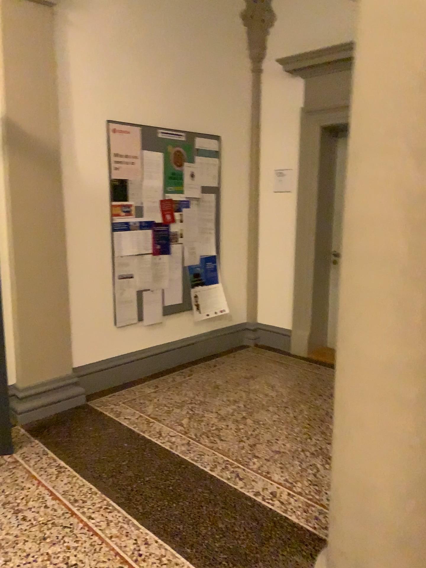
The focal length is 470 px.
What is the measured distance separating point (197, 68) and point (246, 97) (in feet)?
2.13

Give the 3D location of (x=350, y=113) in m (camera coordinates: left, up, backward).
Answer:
(-0.39, 0.47, -1.34)

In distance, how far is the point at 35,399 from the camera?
10.7 feet

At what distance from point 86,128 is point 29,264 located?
1110mm

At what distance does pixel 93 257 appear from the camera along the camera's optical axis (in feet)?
12.1

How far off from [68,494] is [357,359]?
177cm

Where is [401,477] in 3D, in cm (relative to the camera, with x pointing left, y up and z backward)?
(-55, -58, -138)

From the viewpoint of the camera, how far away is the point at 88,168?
3.57m

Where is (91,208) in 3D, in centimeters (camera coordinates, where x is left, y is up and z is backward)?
(93, 53, -363)

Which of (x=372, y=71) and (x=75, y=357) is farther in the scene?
(x=75, y=357)

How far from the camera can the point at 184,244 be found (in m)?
4.32

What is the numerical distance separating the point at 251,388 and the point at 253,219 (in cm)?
183

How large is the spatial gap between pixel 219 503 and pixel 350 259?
5.13 feet

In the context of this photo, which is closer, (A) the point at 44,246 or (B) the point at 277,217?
(A) the point at 44,246

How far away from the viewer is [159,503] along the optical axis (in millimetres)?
2346

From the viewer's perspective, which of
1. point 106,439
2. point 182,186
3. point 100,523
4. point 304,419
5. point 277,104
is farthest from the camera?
point 277,104

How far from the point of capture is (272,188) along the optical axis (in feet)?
15.4

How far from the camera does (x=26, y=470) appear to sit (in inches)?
103

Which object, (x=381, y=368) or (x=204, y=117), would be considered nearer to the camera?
(x=381, y=368)

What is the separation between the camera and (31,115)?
3115 mm

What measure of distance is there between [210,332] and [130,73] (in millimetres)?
2430

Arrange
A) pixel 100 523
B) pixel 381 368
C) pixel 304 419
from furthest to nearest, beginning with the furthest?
pixel 304 419 → pixel 100 523 → pixel 381 368

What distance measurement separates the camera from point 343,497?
149 centimetres
